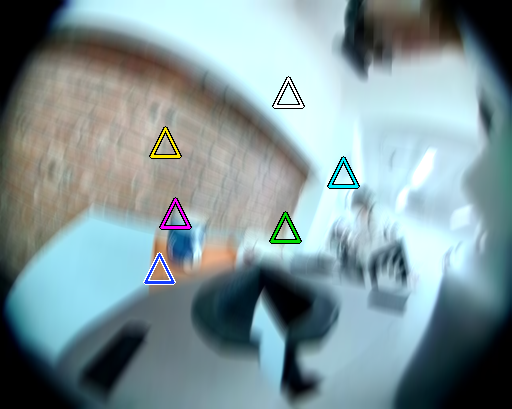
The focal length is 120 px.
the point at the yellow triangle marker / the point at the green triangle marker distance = 97 centimetres
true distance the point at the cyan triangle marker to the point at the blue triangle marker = 131 centimetres
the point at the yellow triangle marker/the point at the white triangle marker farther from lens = the point at the white triangle marker
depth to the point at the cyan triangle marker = 96 centimetres
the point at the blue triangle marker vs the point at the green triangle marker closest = the point at the blue triangle marker
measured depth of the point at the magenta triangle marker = 46 centimetres
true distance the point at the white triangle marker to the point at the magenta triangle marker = 84 centimetres
